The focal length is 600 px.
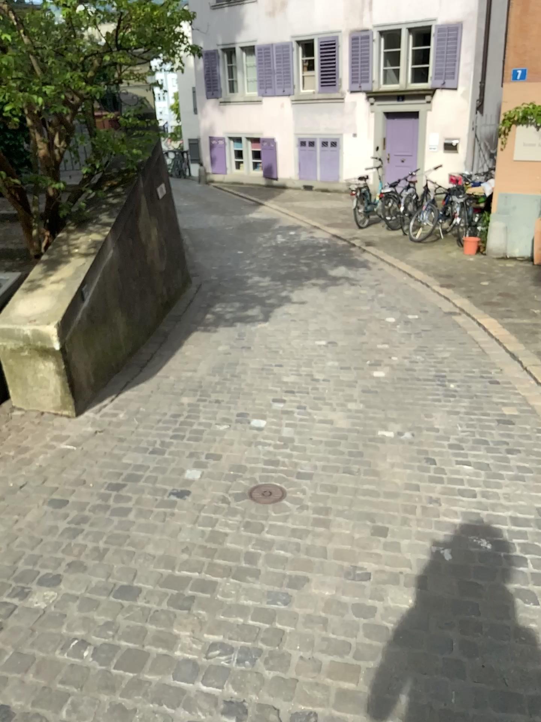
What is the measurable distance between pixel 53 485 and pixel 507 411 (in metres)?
2.79

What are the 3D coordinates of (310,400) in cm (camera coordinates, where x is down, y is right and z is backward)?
(32, 28, -408)

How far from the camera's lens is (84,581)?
7.52 ft

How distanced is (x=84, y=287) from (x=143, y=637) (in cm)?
247

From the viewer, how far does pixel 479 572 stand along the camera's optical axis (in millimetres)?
2330

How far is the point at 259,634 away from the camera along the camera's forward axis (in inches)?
79.8

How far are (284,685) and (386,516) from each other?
3.42 feet

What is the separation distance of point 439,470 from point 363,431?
589 millimetres

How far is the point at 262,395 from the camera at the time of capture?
4.17 meters

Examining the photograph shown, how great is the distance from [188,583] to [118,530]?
0.48 metres

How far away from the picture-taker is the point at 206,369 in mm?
4648

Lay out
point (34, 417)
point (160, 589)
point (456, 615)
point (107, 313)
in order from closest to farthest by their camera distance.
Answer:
point (456, 615) < point (160, 589) < point (34, 417) < point (107, 313)

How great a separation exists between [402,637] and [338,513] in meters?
0.77

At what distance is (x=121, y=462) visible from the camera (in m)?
3.18

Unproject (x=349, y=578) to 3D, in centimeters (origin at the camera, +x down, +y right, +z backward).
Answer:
(86, 31, -230)

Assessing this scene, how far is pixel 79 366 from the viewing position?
378 centimetres

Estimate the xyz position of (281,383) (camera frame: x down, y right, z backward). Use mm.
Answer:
(222, 91, -4391)

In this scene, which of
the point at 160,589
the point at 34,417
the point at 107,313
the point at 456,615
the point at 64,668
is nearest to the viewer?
the point at 64,668

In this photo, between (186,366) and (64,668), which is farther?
(186,366)

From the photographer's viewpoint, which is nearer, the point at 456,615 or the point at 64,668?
the point at 64,668

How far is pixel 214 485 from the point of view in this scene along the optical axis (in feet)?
9.77

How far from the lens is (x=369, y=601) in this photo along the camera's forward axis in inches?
85.9
